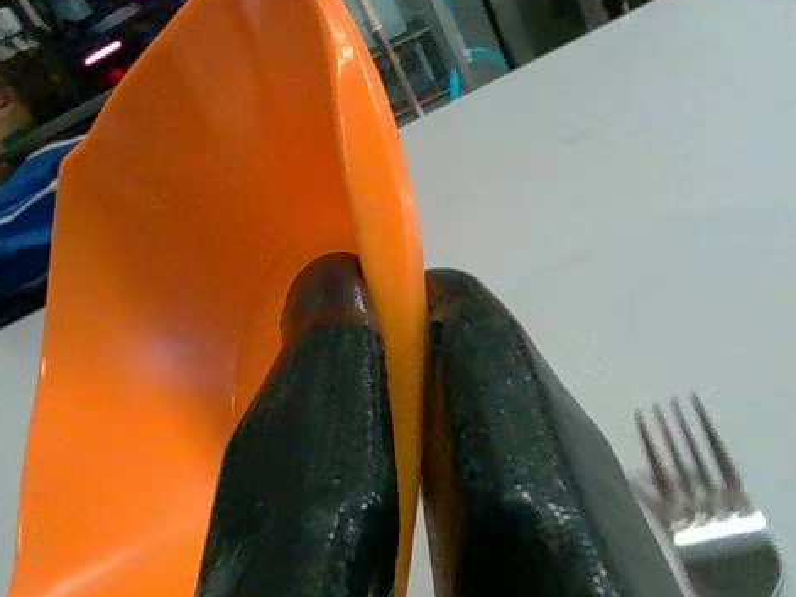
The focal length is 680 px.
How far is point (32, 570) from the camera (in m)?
0.195
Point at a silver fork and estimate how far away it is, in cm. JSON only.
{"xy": [722, 540], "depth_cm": 19.7}
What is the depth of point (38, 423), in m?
0.207
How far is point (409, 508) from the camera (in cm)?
7.1
